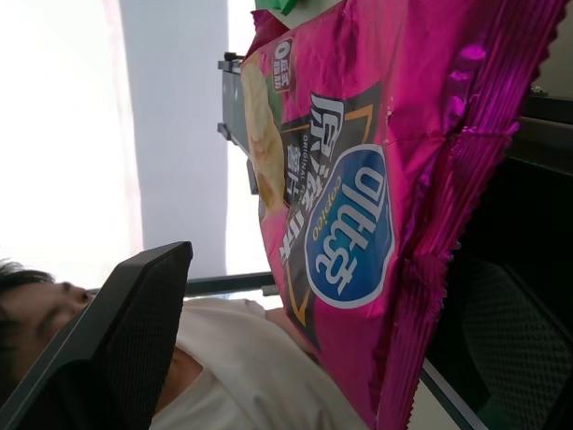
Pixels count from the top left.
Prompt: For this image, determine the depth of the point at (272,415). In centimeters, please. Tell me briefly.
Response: It's about 49.5 cm away.

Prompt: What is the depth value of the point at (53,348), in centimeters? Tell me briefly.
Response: 6.0 cm from the camera.

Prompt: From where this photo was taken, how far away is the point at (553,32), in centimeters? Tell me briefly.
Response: 5.9 cm.

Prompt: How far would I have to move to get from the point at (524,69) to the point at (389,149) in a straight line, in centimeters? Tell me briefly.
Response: Roughly 2.6 cm.

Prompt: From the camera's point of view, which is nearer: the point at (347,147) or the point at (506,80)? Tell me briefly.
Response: The point at (506,80) is nearer the lens.

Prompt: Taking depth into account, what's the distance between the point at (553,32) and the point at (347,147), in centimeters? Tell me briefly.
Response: Around 4.8 cm.

